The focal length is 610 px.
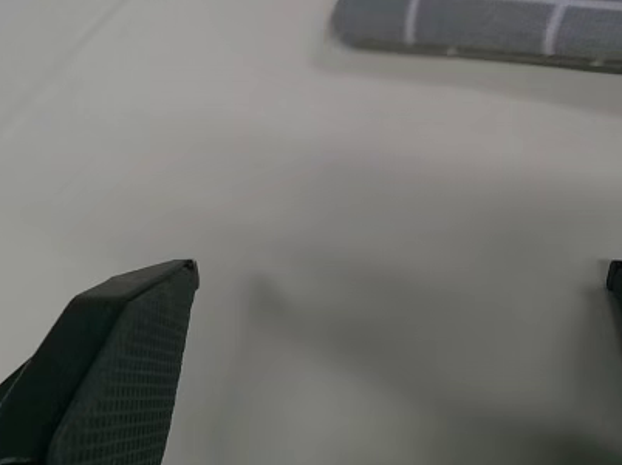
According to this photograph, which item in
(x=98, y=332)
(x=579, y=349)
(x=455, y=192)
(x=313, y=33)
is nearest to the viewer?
(x=98, y=332)

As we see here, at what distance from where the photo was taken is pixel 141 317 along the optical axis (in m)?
0.080

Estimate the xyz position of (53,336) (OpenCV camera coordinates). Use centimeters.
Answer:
(-2.9, 1.2, 7.0)

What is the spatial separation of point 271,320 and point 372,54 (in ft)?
0.233

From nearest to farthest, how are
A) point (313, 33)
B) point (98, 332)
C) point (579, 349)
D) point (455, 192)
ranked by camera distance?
point (98, 332) → point (579, 349) → point (455, 192) → point (313, 33)

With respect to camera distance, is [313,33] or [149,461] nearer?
[149,461]

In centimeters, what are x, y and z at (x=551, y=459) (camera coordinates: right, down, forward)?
(3.7, 3.5, 9.1)

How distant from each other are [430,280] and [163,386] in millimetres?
52

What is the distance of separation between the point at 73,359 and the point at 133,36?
0.168 metres

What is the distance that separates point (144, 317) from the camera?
8.1 centimetres

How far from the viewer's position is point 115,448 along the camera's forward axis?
7.1cm

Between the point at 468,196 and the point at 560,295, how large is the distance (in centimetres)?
2.7

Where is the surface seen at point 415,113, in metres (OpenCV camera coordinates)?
(0.023, -0.026, 0.135)

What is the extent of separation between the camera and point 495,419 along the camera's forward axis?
0.319 feet

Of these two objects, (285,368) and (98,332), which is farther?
(285,368)

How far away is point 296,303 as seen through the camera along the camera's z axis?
122 millimetres

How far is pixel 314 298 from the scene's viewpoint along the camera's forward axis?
0.121 metres

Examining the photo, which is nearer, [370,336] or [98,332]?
[98,332]

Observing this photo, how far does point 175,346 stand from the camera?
95 mm

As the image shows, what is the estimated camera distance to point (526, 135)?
0.119 meters

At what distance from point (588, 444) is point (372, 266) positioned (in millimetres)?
49

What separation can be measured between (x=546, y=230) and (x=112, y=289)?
7.4 cm

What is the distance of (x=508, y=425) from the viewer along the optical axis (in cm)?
9.6
